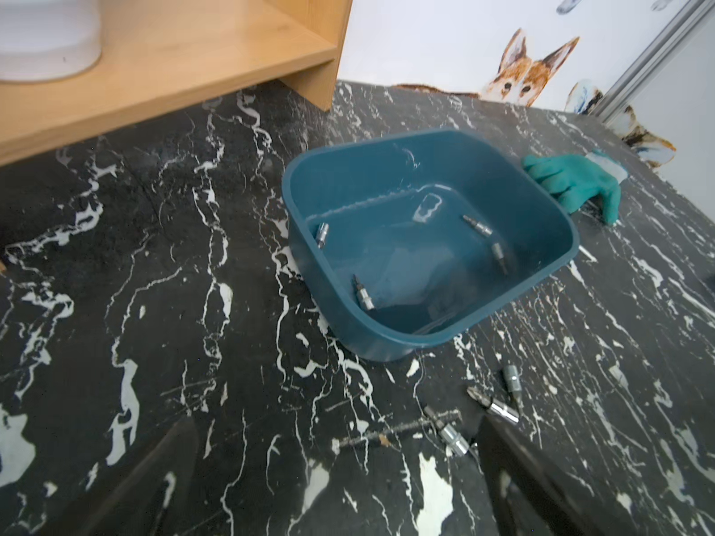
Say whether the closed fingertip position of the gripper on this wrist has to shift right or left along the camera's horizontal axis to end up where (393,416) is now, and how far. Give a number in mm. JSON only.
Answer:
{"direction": "right", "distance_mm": 29}

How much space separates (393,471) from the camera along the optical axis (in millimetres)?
190

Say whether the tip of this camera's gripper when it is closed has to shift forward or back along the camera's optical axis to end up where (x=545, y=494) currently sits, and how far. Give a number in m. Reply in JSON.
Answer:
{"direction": "back", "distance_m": 0.023}

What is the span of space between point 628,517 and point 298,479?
0.745ft

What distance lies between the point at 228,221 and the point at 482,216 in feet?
0.882

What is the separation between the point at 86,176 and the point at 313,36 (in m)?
0.269

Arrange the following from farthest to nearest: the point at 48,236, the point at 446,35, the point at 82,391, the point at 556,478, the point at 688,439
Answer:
the point at 446,35 → the point at 688,439 → the point at 48,236 → the point at 82,391 → the point at 556,478

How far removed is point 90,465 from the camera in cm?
14.8

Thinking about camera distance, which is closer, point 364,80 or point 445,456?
point 445,456

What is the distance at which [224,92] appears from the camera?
0.804ft

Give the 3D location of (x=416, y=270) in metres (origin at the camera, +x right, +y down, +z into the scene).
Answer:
(0.053, 0.002, 0.281)

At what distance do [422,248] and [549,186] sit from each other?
0.816 ft

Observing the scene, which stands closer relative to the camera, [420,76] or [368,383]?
[368,383]

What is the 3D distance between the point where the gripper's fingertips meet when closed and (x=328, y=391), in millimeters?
113

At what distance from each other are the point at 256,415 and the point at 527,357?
0.738 ft

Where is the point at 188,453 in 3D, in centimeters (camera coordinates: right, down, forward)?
(-5.0, 5.2, 8.7)

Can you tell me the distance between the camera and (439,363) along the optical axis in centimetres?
24.0

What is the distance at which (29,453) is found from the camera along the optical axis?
0.144 metres

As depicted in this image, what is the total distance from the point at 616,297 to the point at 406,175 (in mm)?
264

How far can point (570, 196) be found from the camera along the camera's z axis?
41.6cm

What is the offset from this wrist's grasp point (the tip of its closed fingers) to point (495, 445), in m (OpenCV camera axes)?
(0.046, 0.000, -0.006)

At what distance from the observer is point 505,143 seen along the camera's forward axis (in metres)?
0.484

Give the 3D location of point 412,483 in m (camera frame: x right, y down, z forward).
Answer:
(0.033, 0.124, 0.190)

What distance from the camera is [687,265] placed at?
0.427 m

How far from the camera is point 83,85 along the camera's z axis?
190 millimetres

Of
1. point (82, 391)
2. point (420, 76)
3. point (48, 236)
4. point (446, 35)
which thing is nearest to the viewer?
point (82, 391)

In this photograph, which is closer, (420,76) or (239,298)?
(239,298)
